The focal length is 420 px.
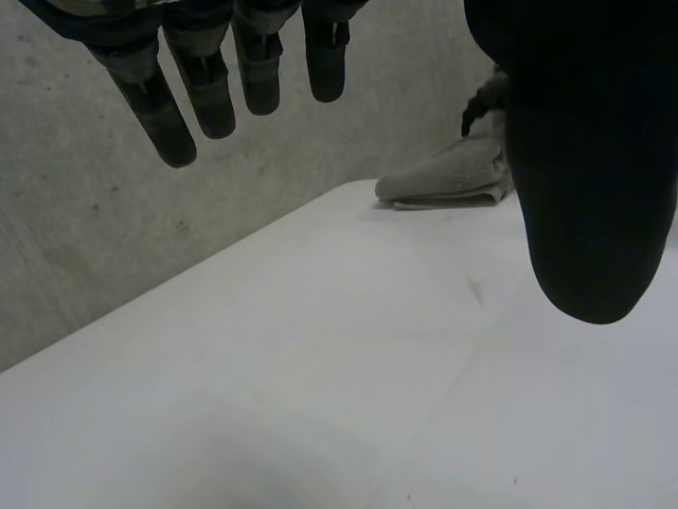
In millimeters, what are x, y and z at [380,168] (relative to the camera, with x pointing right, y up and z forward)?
(110, 242, 1122)

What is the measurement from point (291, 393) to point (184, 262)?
458 mm

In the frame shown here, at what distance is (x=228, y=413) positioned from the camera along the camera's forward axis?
341 millimetres

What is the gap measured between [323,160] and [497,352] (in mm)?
717

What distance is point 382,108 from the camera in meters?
1.109

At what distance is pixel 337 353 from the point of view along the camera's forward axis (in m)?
0.377

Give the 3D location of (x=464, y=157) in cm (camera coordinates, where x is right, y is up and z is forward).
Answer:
(17.9, 14.5, 59.8)

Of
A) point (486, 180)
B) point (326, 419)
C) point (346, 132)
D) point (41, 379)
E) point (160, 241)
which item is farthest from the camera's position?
point (346, 132)

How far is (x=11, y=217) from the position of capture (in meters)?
0.540

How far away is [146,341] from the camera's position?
504 mm

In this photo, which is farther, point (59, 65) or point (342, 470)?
point (59, 65)

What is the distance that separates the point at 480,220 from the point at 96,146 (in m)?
0.564

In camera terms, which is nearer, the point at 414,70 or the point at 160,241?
the point at 160,241

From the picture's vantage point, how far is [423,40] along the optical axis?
1227 millimetres

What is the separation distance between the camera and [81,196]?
598 millimetres

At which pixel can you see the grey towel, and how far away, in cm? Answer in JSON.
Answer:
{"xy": [446, 174], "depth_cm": 61.8}

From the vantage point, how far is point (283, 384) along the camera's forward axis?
1.172 ft

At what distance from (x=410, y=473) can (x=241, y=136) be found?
690mm
